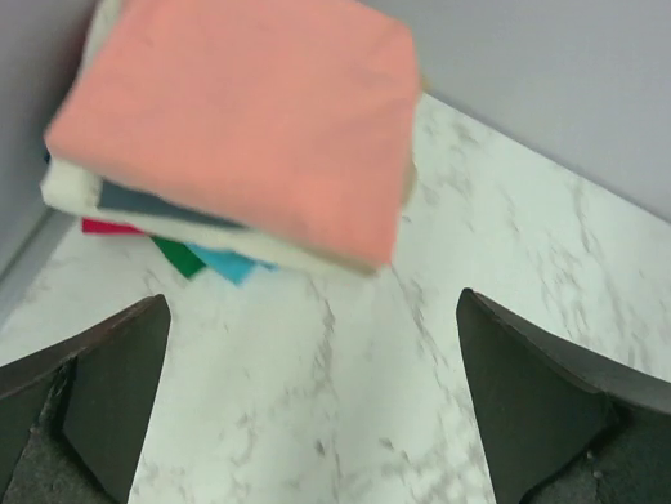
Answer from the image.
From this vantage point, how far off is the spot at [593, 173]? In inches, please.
25
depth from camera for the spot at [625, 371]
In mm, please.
91
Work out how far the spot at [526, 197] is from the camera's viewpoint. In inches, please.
24
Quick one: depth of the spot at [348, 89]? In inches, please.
15
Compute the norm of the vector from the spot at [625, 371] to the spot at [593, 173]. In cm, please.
62
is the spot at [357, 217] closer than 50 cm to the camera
yes
